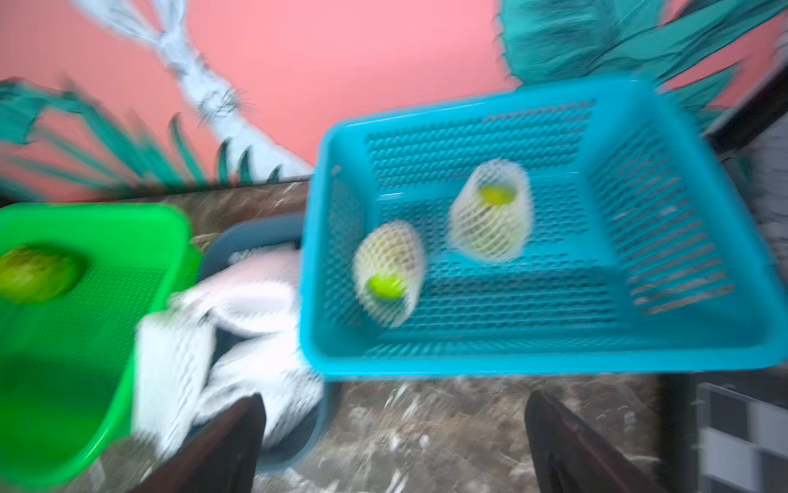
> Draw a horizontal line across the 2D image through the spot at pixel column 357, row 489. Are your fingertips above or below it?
above
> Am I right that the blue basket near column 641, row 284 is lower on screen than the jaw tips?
no
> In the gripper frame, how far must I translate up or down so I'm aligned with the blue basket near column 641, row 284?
down by 6.6cm
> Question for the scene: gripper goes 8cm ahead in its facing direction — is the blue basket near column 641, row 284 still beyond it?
yes
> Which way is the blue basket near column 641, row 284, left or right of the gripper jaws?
right
